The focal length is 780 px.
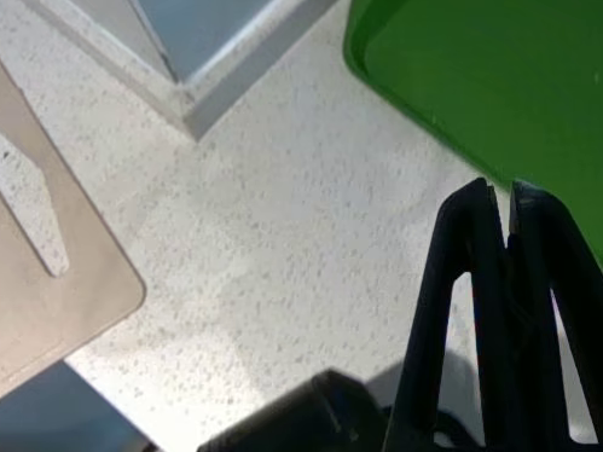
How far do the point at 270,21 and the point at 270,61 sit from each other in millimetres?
35

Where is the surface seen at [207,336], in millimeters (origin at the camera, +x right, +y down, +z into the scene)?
(-62, 76, 551)

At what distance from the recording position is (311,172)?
1.908 feet

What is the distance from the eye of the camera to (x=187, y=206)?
58.2 cm

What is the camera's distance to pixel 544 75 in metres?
0.541

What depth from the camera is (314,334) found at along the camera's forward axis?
0.532 m

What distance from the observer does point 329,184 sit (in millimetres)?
577

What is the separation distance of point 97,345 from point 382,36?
30.3 cm

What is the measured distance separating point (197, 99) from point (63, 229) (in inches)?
5.25

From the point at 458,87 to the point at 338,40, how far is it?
0.108 meters

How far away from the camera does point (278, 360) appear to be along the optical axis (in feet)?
1.743

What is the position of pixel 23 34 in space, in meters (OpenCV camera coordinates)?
(-0.208, -0.146, 0.635)

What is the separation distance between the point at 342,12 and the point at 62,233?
0.875 ft

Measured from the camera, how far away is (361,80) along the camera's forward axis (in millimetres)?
597

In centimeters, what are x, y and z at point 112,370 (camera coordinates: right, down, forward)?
(-12.5, 9.8, 55.4)

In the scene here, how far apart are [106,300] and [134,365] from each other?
1.97 inches

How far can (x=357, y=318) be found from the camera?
532mm

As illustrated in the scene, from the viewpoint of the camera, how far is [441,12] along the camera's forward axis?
0.581m
